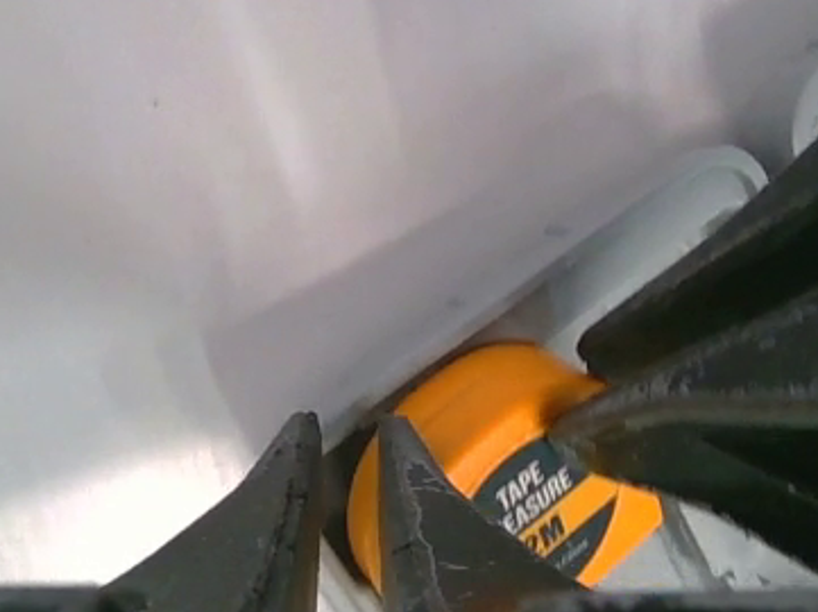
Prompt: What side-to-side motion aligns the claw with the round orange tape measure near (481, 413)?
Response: 0.023 m to the right

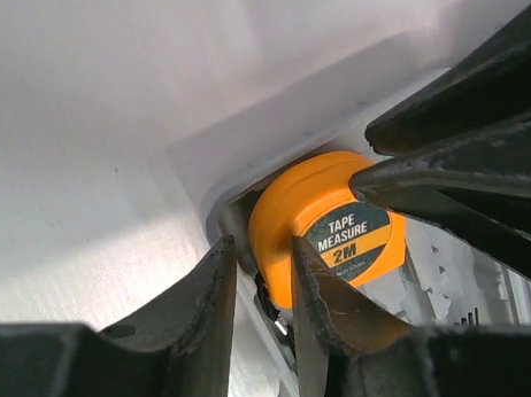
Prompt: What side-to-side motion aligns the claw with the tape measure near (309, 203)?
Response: 0.016 m to the right

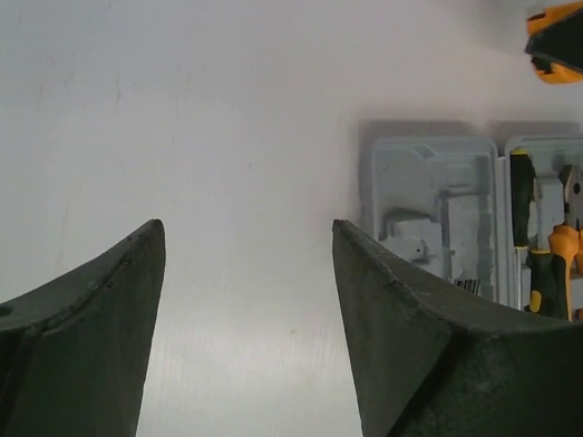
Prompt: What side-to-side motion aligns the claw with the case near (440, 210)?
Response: 0.160 m to the right

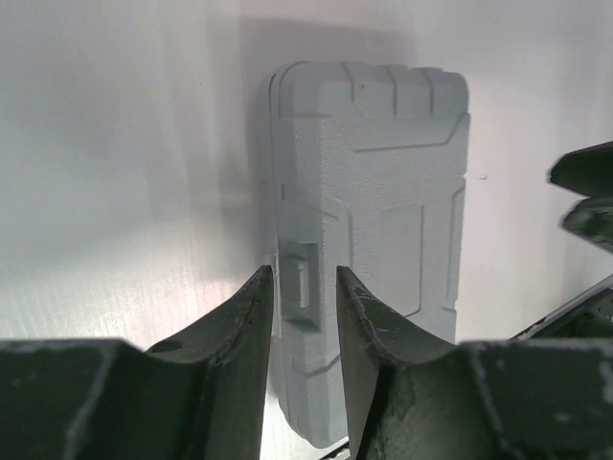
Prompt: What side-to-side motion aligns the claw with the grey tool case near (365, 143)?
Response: 0.028 m to the right

